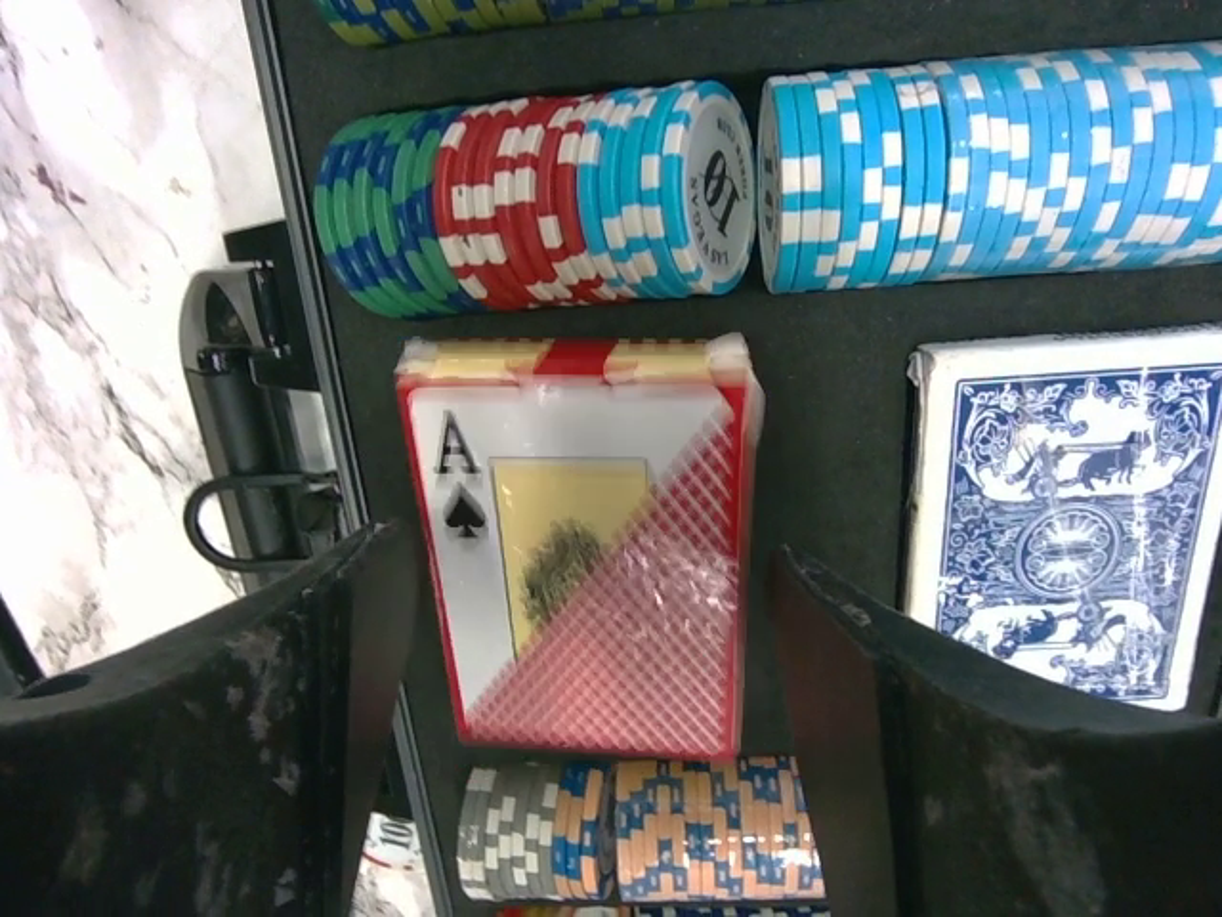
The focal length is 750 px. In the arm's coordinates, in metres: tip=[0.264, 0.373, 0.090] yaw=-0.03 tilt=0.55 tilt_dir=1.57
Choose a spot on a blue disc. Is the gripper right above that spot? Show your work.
Blue disc: at (927, 90)
Where the gripper would land: (588, 553)
Gap right in the image ≈ 0.060 m
Gap up in the image ≈ 0.085 m
Image right, in the arm's axes = (cos(yaw), sin(yaw)) = (cos(-0.03), sin(-0.03)) = (1.000, -0.030)
Image up, in the arm's axes = (-sin(yaw), cos(yaw)) = (0.030, 1.000)
Move = gap right × image right + gap up × image up = 0.060 × (1.000, -0.030) + 0.085 × (0.030, 1.000) = (0.063, 0.083) m
New position = tip + move = (0.264, 0.373) + (0.063, 0.083) = (0.327, 0.456) m
Length of the move = √(0.063² + 0.083²) = 0.104 m
Lined up (within 0.02 m)? 0.104 ≥ 0.02, so no
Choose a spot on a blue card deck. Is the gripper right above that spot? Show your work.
Blue card deck: at (1066, 488)
Where the gripper would land: (588, 553)
Gap right in the image ≈ 0.100 m
Gap up in the image ≈ 0.010 m
Image right, in the arm's axes = (cos(yaw), sin(yaw)) = (cos(-0.03), sin(-0.03)) = (1.000, -0.030)
Image up, in the arm's axes = (-sin(yaw), cos(yaw)) = (0.030, 1.000)
Move = gap right × image right + gap up × image up = 0.100 × (1.000, -0.030) + 0.010 × (0.030, 1.000) = (0.100, 0.007) m
New position = tip + move = (0.264, 0.373) + (0.100, 0.007) = (0.364, 0.380) m
Length of the move = √(0.100² + 0.007²) = 0.100 m
Lined up (within 0.02 m)? 0.100 ≥ 0.02, so no
